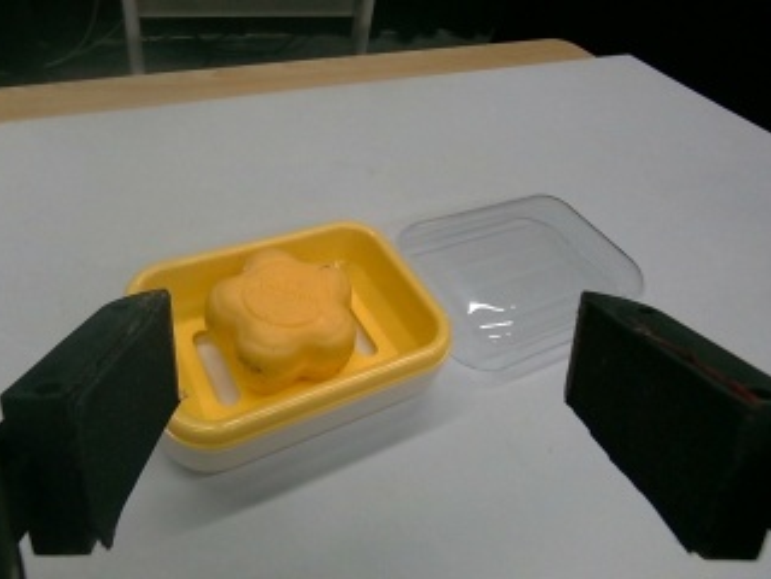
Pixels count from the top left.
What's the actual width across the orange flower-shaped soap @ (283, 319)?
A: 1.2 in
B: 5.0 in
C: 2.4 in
C
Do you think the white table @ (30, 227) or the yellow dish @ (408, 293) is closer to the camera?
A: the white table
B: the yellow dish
B
